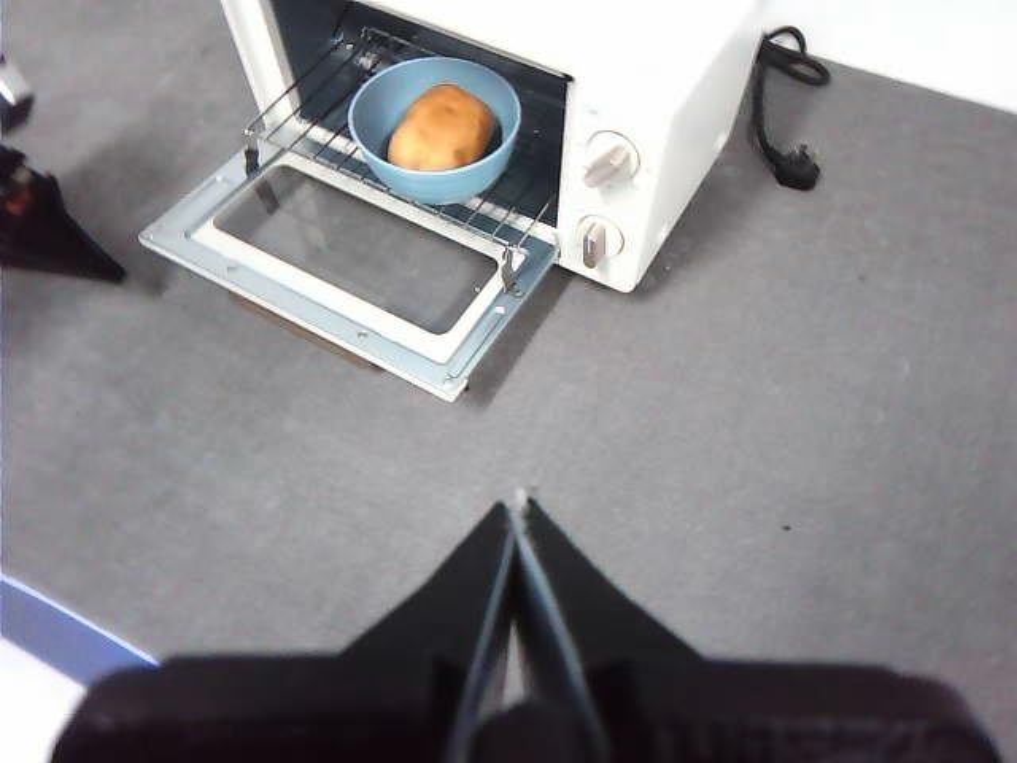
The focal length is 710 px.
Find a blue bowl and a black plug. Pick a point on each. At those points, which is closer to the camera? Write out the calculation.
Blue bowl: at (378, 107), depth ≈ 52.4 cm
Black plug: at (796, 170), depth ≈ 65.4 cm
Compare the depths: 52.4 < 65.4
Closer to the camera: blue bowl
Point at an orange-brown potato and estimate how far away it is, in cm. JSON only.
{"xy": [447, 127], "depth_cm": 49.4}
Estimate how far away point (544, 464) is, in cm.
51.6
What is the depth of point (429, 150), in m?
0.49
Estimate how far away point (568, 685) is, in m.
0.08
